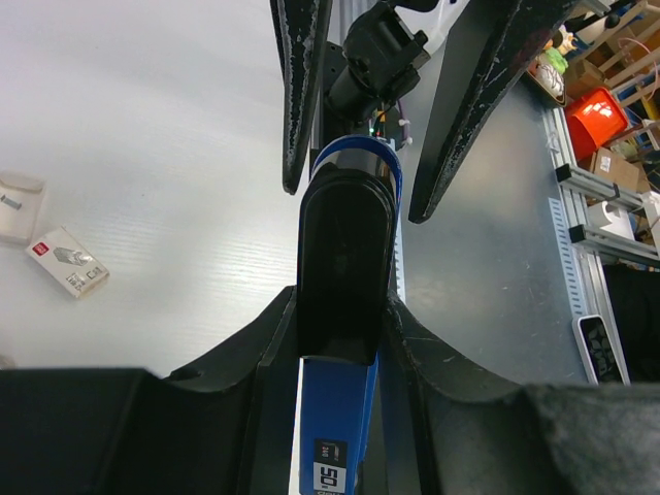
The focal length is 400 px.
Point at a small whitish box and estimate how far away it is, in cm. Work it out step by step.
Position in the image: (56, 252)
Edge pixels: (42, 237), (94, 287)
Size in pixels = √((94 - 42)² + (287 - 237)²) = 72 px
Actual size ≈ 5.4 cm
Depth = focal length × actual size / size in pixels = 400 × 5.4 / 72 = 30.0 cm
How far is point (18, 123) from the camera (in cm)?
34.0
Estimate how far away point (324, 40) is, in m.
0.106
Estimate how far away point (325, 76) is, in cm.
52.4
